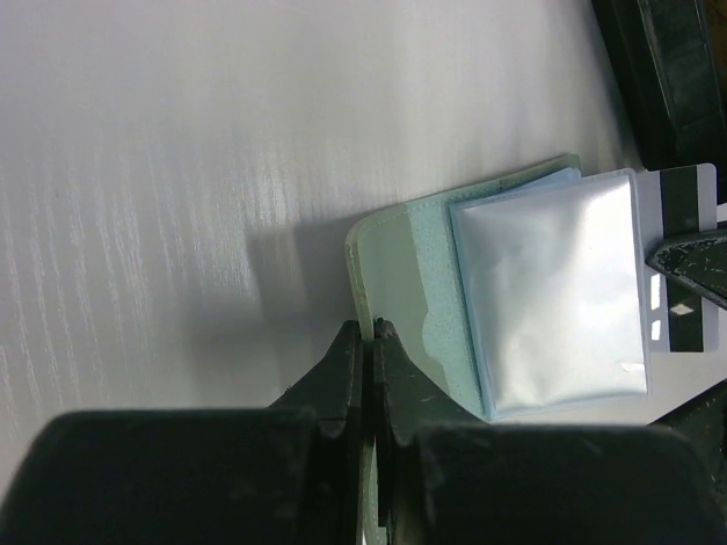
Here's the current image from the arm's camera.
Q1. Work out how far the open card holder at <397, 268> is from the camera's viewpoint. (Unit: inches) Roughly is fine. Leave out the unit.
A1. 6

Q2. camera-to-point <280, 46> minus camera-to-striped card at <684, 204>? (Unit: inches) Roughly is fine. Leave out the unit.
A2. -2

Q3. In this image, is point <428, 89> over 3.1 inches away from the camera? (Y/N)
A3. Y

